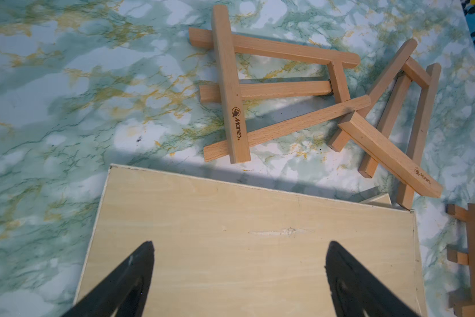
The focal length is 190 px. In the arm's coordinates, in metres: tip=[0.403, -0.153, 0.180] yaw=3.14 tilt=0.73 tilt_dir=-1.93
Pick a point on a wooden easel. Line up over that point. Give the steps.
Wooden easel: at (219, 39)
Where the gripper would land: (198, 213)
Offset right in the image: about 0.015 m
Offset up in the image: about 0.200 m
Image right, in the arm's axes = (cos(yaw), sin(yaw)) = (cos(3.14), sin(3.14)) = (-1.000, 0.002)
Image up, in the arm's axes = (-sin(yaw), cos(yaw)) = (-0.002, -1.000)
Move = offset right * image right + offset up * image up = 0.015 * (-1.000, 0.002) + 0.200 * (-0.002, -1.000) = (-0.015, -0.200) m
Target = tip + move = (0.403, -0.153) + (-0.015, -0.200) = (0.388, -0.353) m
Length of the move = sqrt((-0.015)^2 + (-0.200)^2) = 0.201 m
Lined up to begin with (within 0.02 m)? 0.201 >= 0.02, so no
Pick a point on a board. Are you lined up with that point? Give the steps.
Board: at (240, 241)
Where the gripper would land: (198, 213)
Offset right in the image: about 0.054 m
Offset up in the image: about -0.034 m
Image right, in the arm's axes = (cos(yaw), sin(yaw)) = (cos(3.14), sin(3.14)) = (-1.000, 0.002)
Image up, in the arm's axes = (-sin(yaw), cos(yaw)) = (-0.002, -1.000)
Move = offset right * image right + offset up * image up = 0.054 * (-1.000, 0.002) + (-0.034) * (-0.002, -1.000) = (-0.054, 0.034) m
Target = tip + move = (0.403, -0.153) + (-0.054, 0.034) = (0.349, -0.119) m
Length of the move = sqrt((-0.054)^2 + 0.034^2) = 0.064 m
Lined up (within 0.02 m)? 0.064 >= 0.02, so no
